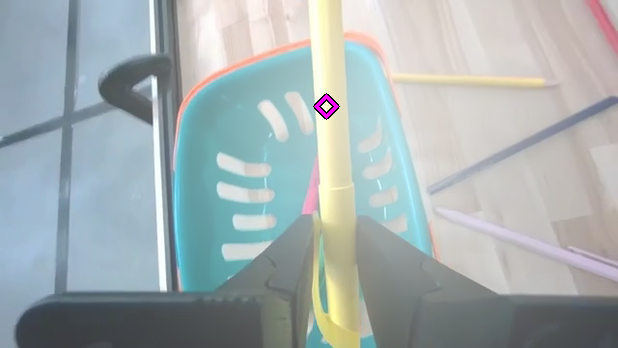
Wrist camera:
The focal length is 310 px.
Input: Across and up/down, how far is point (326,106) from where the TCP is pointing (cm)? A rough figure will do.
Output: 1 centimeter left, 4 centimeters up
